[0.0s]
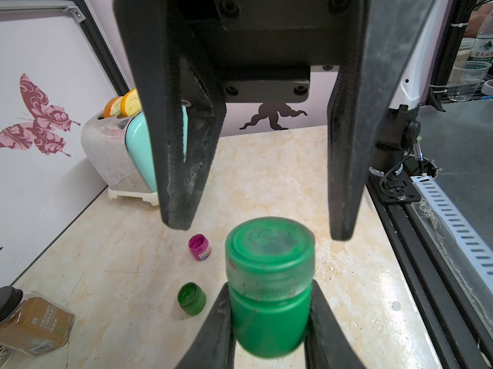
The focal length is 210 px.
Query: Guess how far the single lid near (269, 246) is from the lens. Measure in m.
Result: 0.072 m
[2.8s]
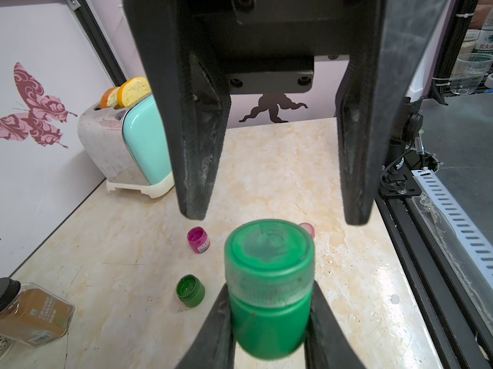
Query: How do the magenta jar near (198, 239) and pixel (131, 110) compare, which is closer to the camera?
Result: the magenta jar near (198, 239)
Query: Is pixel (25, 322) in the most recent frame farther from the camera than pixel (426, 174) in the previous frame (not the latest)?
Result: no
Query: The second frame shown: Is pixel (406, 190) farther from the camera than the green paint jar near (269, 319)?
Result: yes
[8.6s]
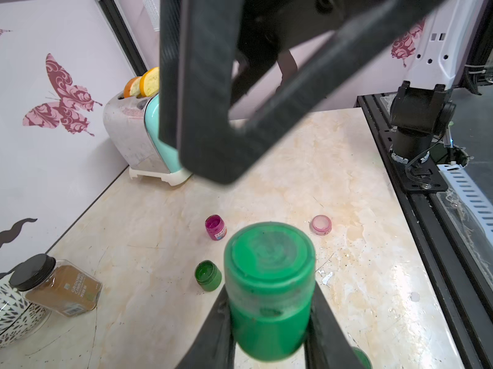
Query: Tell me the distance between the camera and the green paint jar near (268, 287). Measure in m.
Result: 0.063 m
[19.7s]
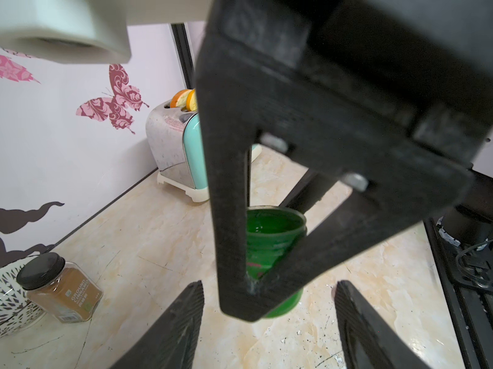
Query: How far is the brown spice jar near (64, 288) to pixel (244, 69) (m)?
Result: 0.392 m
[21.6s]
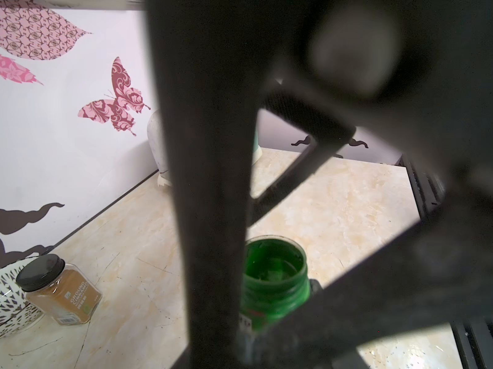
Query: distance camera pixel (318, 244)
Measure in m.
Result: 0.397 m
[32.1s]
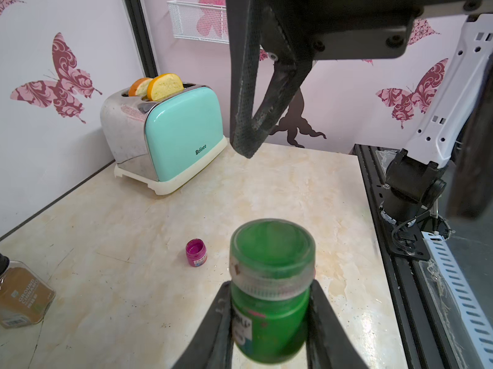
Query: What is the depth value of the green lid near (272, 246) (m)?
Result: 0.082 m
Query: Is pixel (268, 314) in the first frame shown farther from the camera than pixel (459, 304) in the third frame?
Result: no
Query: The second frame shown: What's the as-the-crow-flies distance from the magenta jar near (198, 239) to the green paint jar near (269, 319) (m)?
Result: 0.335 m
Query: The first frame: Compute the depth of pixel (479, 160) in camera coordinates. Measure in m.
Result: 0.406 m
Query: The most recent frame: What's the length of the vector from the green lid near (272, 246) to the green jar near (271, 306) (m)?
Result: 0.019 m
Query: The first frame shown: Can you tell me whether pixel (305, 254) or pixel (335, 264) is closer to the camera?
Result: pixel (305, 254)
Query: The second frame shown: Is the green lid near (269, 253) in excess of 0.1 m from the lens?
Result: no
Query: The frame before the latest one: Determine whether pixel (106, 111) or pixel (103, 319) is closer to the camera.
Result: pixel (103, 319)
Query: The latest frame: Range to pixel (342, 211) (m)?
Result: 0.458 m
